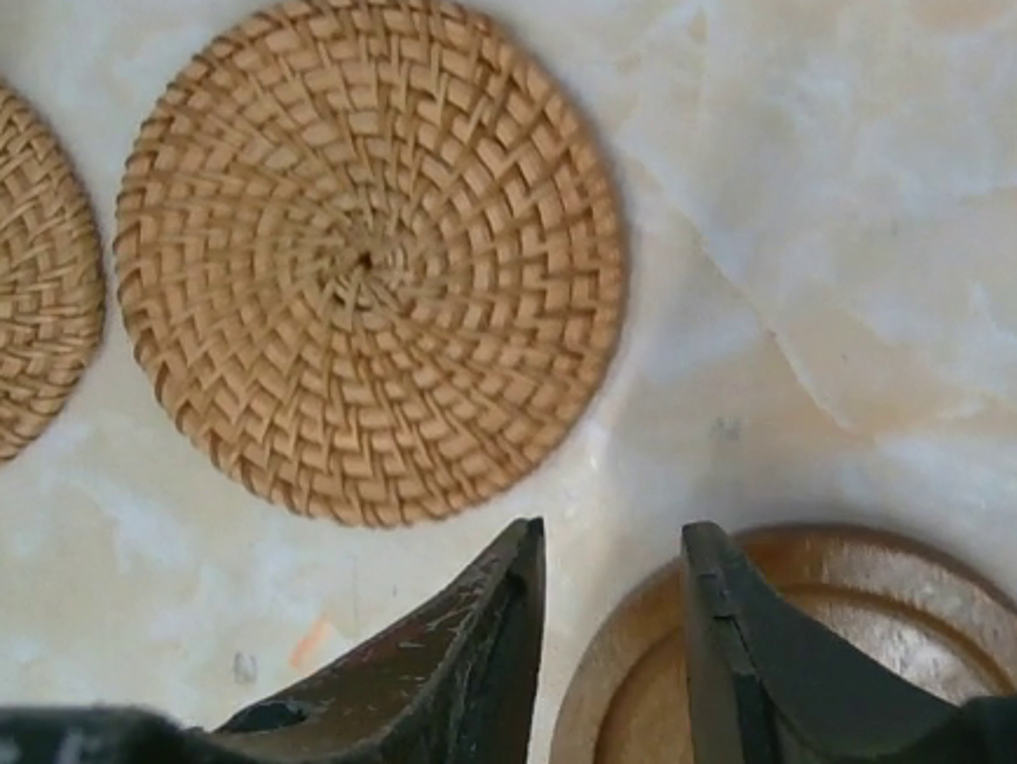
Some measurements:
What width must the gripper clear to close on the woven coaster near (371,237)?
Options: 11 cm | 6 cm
11 cm
